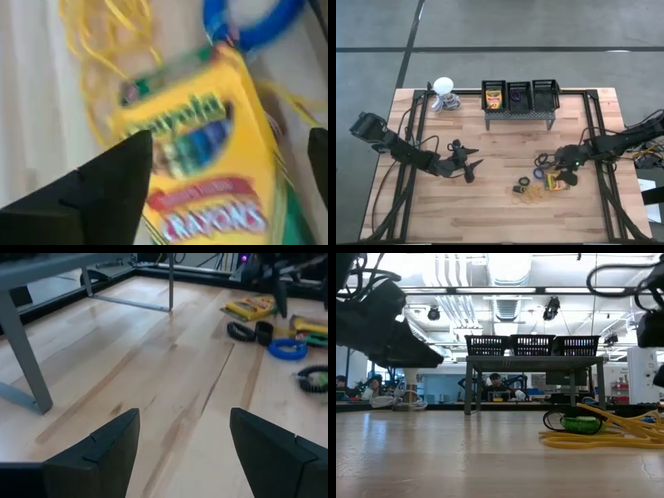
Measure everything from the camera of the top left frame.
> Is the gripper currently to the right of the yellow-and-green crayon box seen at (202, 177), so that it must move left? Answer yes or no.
yes
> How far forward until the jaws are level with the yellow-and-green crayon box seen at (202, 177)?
roughly 27 mm
